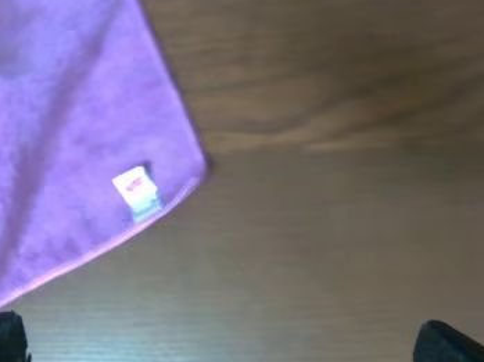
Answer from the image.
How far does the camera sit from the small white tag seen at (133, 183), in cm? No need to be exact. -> 31
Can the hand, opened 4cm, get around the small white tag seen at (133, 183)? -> Yes
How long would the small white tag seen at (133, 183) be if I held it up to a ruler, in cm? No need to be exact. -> 3
